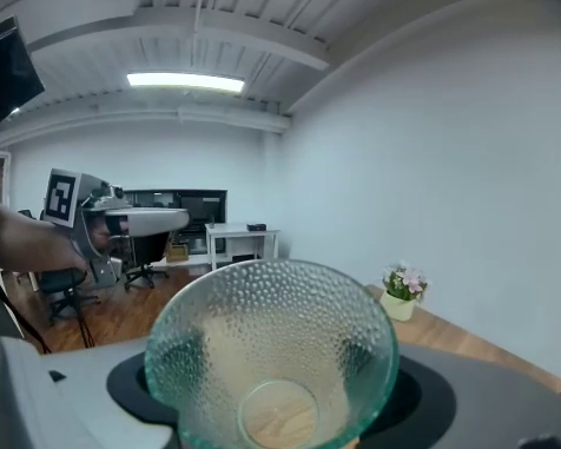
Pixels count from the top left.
Which is farther away in this picture, the surface at [200, 250] or the surface at [138, 332]?
A. the surface at [138, 332]
B. the surface at [200, 250]
Answer:
B. the surface at [200, 250]
is the surface at [322, 192] further away than 3 m from cam
A. Yes
B. No
Answer:
B. No
Okay, the surface at [123, 284] versus the surface at [384, 119]: which one's closer to the camera?
A. the surface at [123, 284]
B. the surface at [384, 119]
Answer:
B. the surface at [384, 119]
What's the depth of the surface at [365, 217] in this frame?
A. 1.48 m
B. 0.86 m
Answer:
A. 1.48 m
